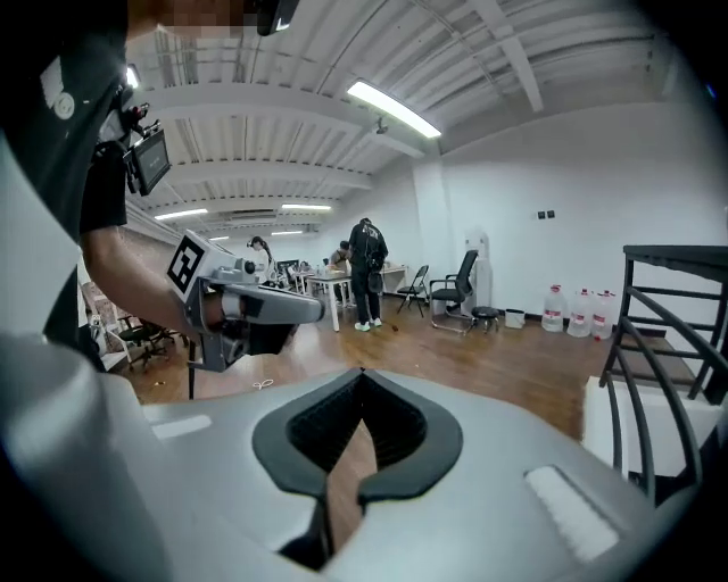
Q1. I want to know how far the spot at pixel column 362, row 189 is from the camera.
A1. About 400 cm from the camera.

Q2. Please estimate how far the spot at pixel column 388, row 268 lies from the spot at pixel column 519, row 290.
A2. My estimate is 214 cm.

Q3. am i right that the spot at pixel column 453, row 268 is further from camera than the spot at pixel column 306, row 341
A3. yes

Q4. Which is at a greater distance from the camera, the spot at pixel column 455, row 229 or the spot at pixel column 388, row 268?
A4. The spot at pixel column 388, row 268 is farther.

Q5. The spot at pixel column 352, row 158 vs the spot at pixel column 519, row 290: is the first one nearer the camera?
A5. no

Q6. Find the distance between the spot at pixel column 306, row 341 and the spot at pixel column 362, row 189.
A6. It's about 377 cm.

